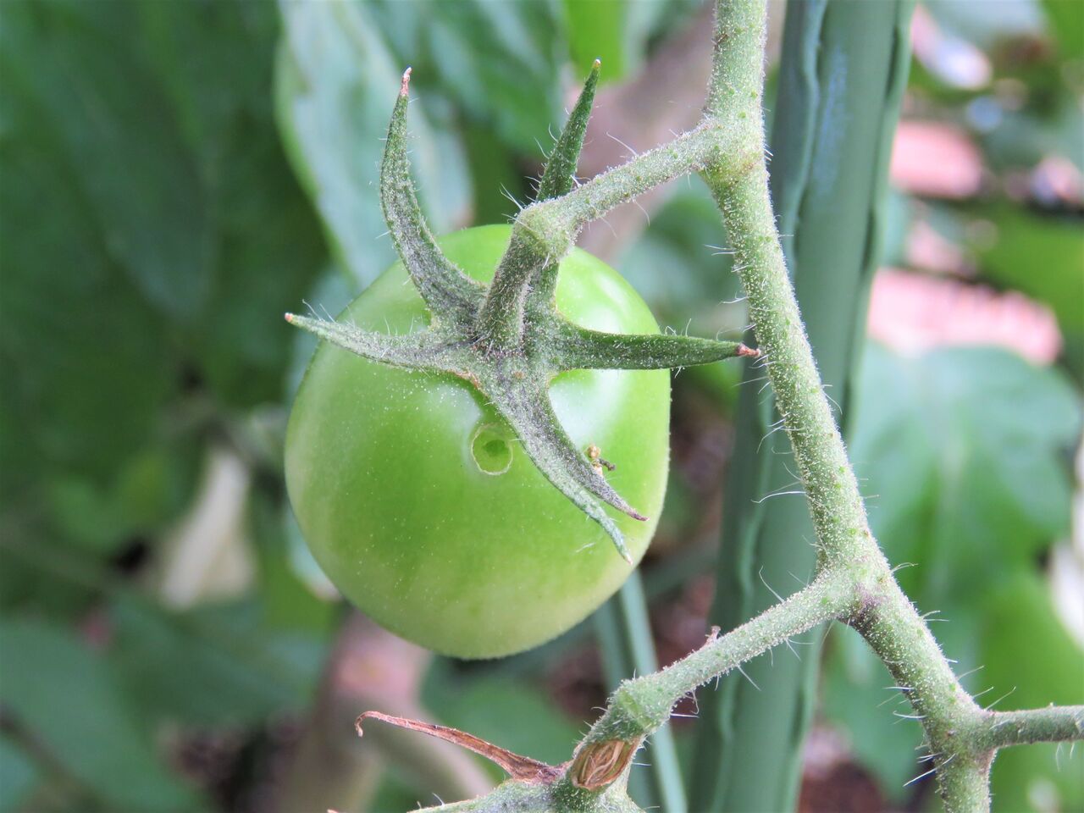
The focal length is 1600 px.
I want to know how far the hairy stem located at (581, 208) is from the camera. Answer in cm. No need to be exact. Answer: 11cm
Please report the distance between the lens and the thin green stem located at (718, 659). Answer in cm. No need to be exact. Answer: 10cm
What's the straight distance from the green tomato located at (468, 472) over to the pointed sepal located at (415, 231)? Answer in cm. No need to be exact. Answer: 2cm
Tell me how far into the scene the green calyx located at (511, 321) sits, measured from the camera. Answer in cm. No need to be exact. Answer: 11cm
how far is the thin green stem located at (718, 659) from the spot at (384, 534) in real life
Answer in cm. No need to be exact. Answer: 3cm
So how far away from us is the pointed sepal located at (415, 231) in this picture? Answer in cm. No need to be exact. Answer: 11cm
what depth is the spot at (361, 463) at
Answer in cm. No need to be exact. Answer: 12cm
